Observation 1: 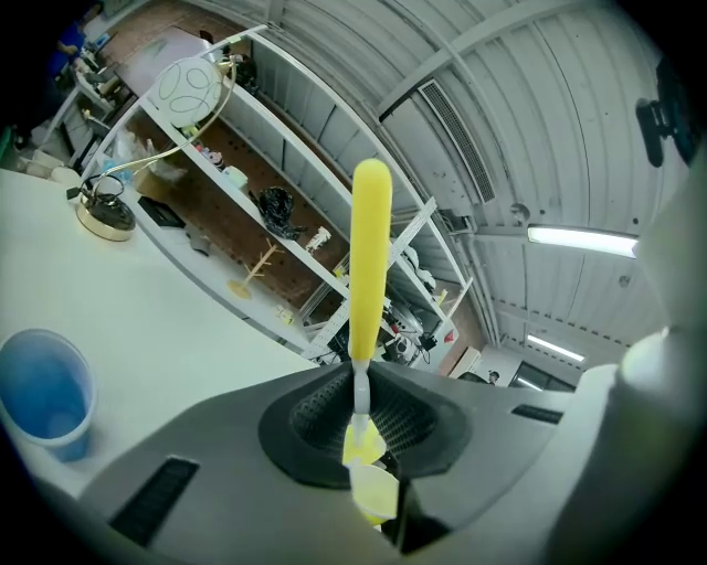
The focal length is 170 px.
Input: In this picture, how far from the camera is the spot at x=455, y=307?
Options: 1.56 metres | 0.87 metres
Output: 1.56 metres
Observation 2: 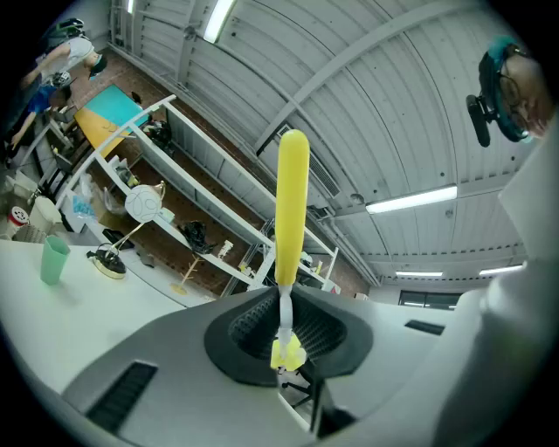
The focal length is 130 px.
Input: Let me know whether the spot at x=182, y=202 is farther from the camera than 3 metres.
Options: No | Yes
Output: No
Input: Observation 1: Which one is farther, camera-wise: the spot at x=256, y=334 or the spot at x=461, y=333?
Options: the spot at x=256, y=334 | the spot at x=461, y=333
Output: the spot at x=461, y=333
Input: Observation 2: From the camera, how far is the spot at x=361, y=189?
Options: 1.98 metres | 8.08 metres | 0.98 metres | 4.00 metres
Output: 1.98 metres
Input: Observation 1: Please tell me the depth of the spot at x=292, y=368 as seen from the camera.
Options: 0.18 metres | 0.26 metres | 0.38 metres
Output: 0.38 metres
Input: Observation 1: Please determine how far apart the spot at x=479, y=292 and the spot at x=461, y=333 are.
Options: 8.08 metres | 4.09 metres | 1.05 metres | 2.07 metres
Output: 1.05 metres
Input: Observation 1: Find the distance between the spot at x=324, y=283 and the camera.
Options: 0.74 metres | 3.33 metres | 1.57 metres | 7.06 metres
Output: 1.57 metres
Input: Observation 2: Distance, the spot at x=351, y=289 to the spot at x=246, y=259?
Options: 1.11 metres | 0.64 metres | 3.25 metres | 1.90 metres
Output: 3.25 metres
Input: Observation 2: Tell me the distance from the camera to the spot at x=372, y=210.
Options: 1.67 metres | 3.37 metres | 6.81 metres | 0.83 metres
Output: 1.67 metres
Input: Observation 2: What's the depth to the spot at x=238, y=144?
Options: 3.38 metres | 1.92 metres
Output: 1.92 metres
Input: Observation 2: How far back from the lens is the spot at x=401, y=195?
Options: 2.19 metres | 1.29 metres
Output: 1.29 metres
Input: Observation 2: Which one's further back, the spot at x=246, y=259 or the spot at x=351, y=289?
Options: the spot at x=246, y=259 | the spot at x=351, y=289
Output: the spot at x=351, y=289
